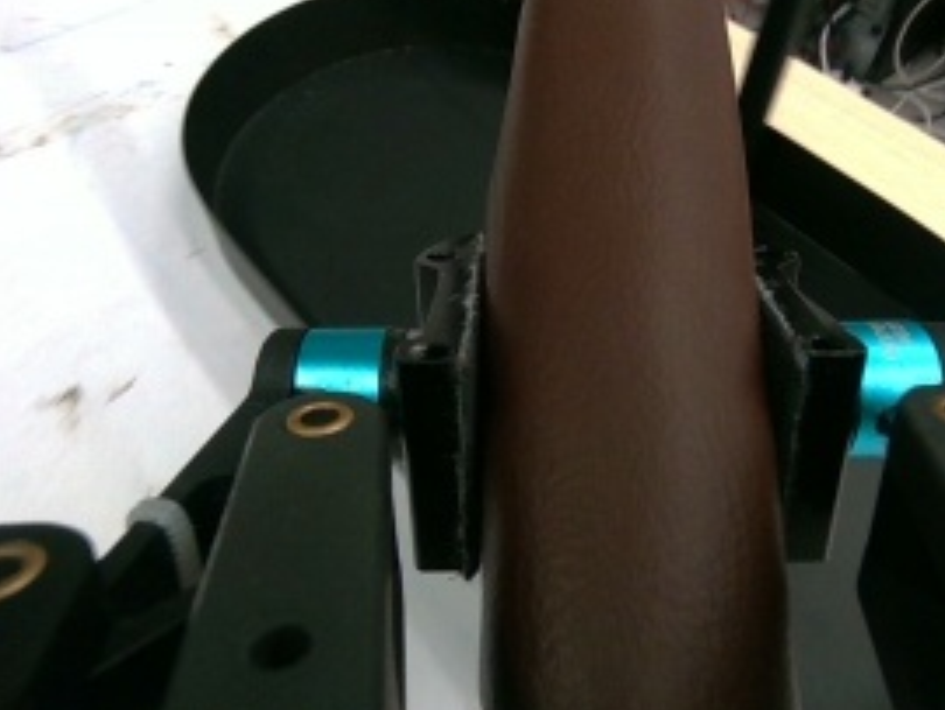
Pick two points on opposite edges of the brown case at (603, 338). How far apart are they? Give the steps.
Real size ≈ 3.2 cm
Edges: (487, 344), (756, 331)
Size in pixels = √((756 - 487)² + (344 - 331)²) = 269 px
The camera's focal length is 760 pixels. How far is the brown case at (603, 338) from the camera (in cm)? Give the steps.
Depth = focal length × real size / size in pixels = 760 × 3.2 / 269 = 9.0 cm
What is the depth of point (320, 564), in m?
0.058
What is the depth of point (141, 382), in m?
0.211
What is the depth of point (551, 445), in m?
0.081
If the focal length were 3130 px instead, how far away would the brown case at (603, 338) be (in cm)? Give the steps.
Depth = focal length × real size / size in pixels = 3130 × 3.2 / 269 = 37.2 cm
